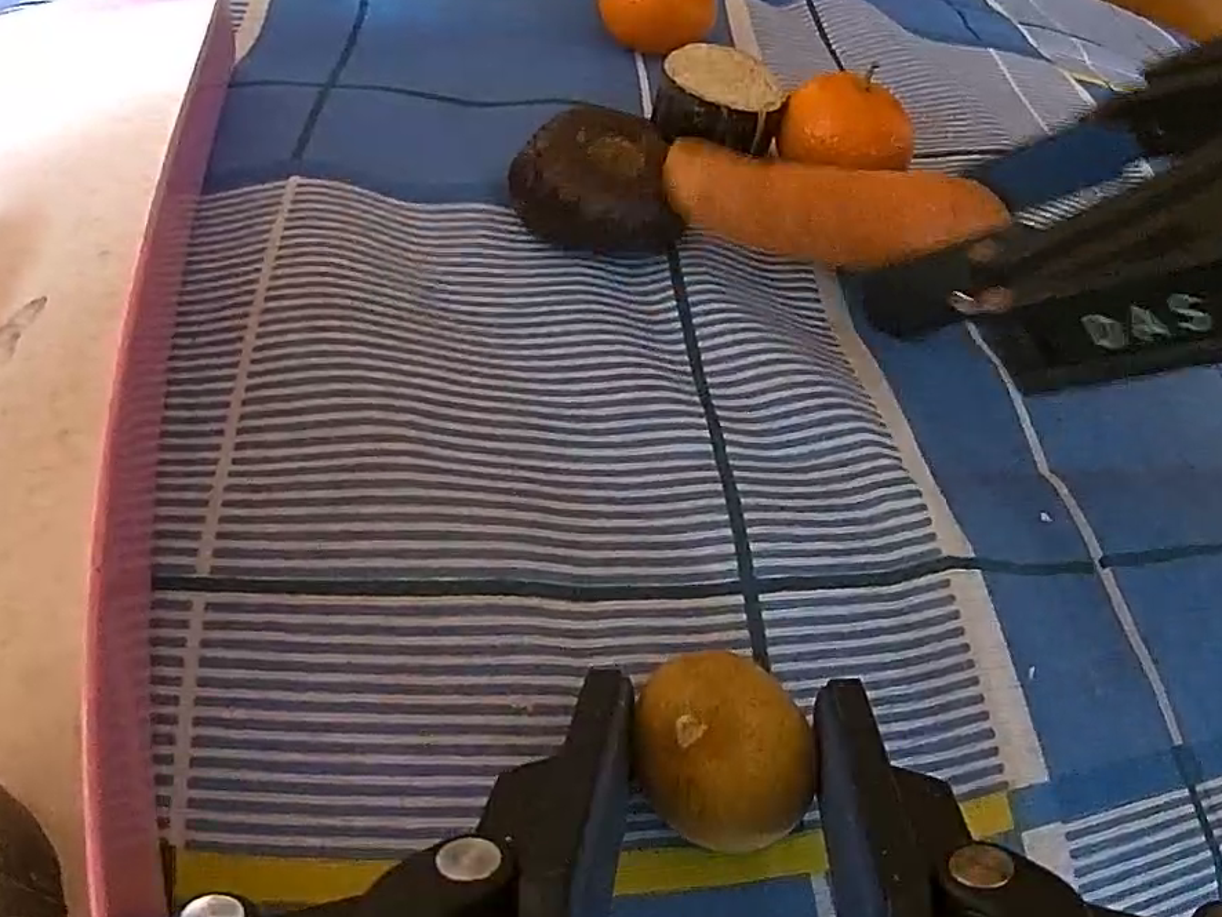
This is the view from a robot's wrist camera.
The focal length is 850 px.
[request] Before I pick it up, is the small yellow-brown round fruit at pixel 722,739 wider than 5 cm?
[reply] no
[request] Estimate the distance from the camera to the carrot. (in centimeters) Leave out the unit.
[reply] 18.3
[request] What distance is the small yellow-brown round fruit at pixel 722,739 from the camera at in centimeters? Leave out the unit.
[reply] 10.6
